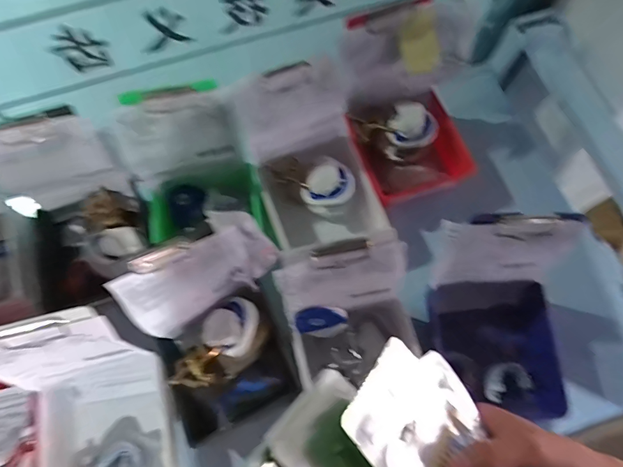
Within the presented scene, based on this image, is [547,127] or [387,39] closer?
[387,39]

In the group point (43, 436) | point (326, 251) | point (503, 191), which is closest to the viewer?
point (326, 251)

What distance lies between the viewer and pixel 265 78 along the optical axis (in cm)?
47.4

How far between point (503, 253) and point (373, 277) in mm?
154

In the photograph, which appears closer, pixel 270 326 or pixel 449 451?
pixel 449 451

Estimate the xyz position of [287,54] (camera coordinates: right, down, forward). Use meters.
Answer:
(-0.033, -0.244, 0.528)

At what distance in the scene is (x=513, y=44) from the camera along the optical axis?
66.8cm

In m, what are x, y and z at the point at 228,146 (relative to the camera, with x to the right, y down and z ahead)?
(-0.114, -0.120, 0.533)

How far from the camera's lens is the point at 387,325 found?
21.17 inches

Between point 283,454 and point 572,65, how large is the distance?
0.681 meters

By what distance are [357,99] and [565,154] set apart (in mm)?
455

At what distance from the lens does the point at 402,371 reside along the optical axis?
0.301m

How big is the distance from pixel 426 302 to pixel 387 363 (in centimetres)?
26.9

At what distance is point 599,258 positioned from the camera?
1.907ft

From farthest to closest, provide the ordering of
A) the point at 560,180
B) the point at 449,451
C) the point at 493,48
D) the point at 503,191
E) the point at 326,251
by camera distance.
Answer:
the point at 560,180 > the point at 493,48 > the point at 503,191 > the point at 326,251 > the point at 449,451

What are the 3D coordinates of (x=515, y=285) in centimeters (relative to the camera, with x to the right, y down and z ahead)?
(27.5, 7.0, 52.3)

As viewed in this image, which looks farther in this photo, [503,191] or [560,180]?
[560,180]

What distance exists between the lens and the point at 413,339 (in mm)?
498

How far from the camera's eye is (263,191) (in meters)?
0.563

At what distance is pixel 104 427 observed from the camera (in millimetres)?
529

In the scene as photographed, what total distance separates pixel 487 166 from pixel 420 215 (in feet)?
0.504

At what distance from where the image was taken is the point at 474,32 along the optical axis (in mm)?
728

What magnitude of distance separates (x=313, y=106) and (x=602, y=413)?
0.543 metres
